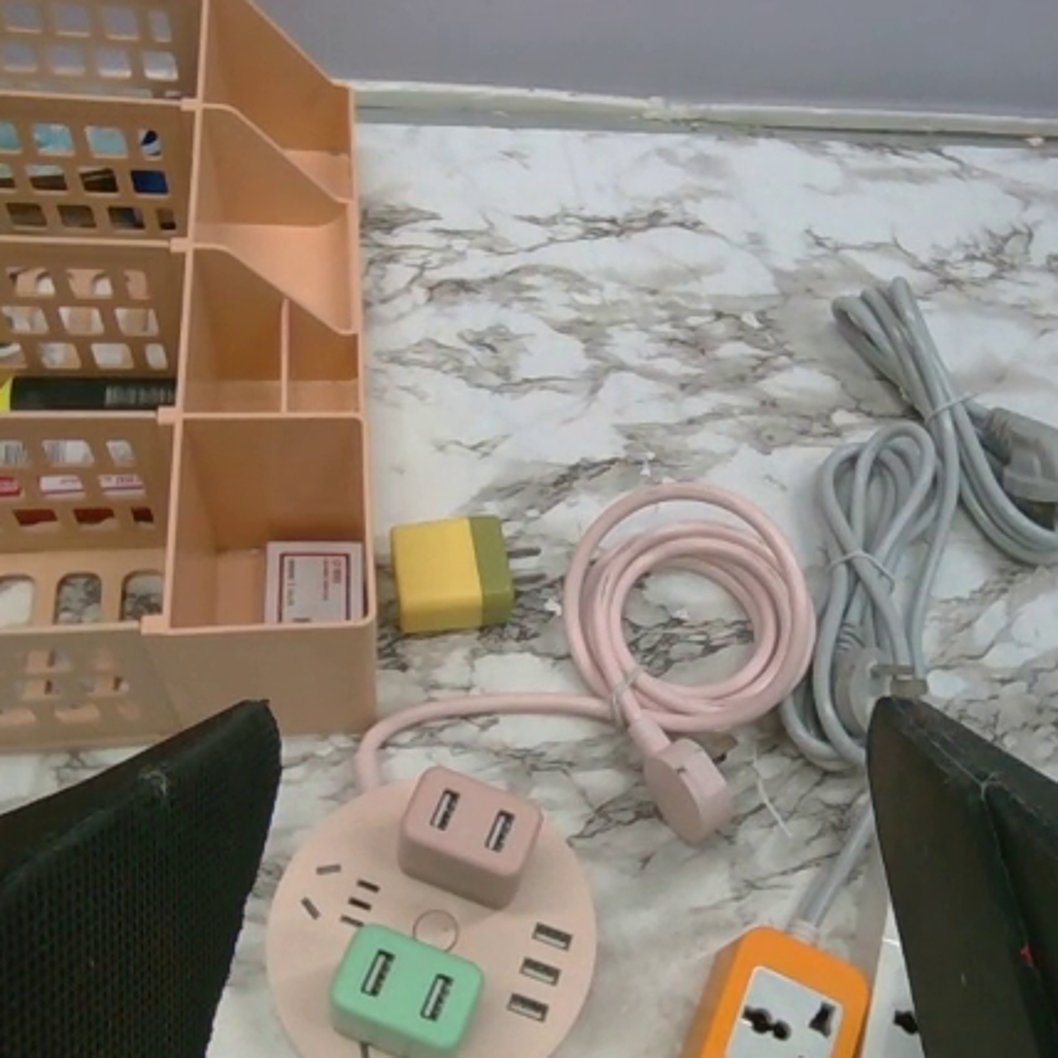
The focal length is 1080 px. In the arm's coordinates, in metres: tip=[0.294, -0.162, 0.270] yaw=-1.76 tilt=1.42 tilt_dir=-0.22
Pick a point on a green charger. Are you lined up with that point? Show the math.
Green charger: at (409, 990)
Spot straight below the gripper: (468, 984)
Error right in the image ≈ -0.017 m
Error up in the image ≈ -0.002 m
Image right, in the arm's axes = (cos(yaw), sin(yaw)) = (cos(-1.76), sin(-1.76)) = (-0.188, -0.982)
Image up, in the arm's axes = (-sin(yaw), cos(yaw)) = (0.982, -0.188)
Move = error right · image right + error up · image up = -0.017 · (-0.188, -0.982) + (-0.002) · (0.982, -0.188) = (0.001, 0.017) m
Goal = tip + move = (0.294, -0.162) + (0.001, 0.017) = (0.295, -0.145) m
Distance to move = √(0.001² + 0.017²) = 0.017 m
Lined up (within 0.02 m)? 0.017 < 0.02, so yes
